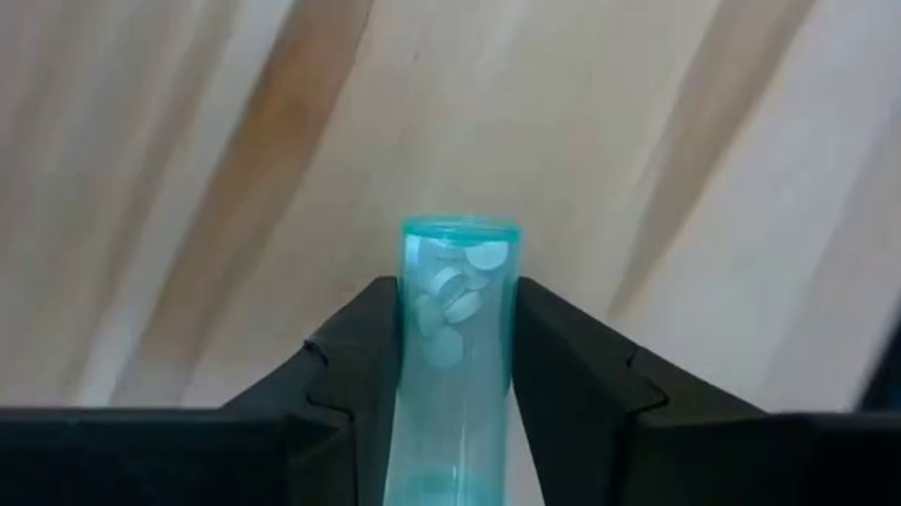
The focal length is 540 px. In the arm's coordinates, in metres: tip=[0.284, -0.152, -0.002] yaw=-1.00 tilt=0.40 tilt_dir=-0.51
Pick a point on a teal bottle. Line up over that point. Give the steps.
Teal bottle: at (458, 324)
Spot straight below the gripper: (462, 304)
Offset right in the image: about -0.008 m
Offset up in the image: about 0.002 m
Image right, in the arm's axes = (cos(yaw), sin(yaw)) = (cos(-1.00), sin(-1.00)) = (0.540, -0.841)
Image up, in the arm's axes = (-sin(yaw), cos(yaw)) = (0.841, 0.540)
Move = offset right * image right + offset up * image up = -0.008 * (0.540, -0.841) + 0.002 * (0.841, 0.540) = (-0.003, 0.008) m
Target = tip + move = (0.284, -0.152) + (-0.003, 0.008) = (0.281, -0.144) m
Distance to move = sqrt((-0.003)^2 + 0.008^2) = 0.009 m
Already lined up (within 0.02 m)? 0.009 < 0.02, so yes
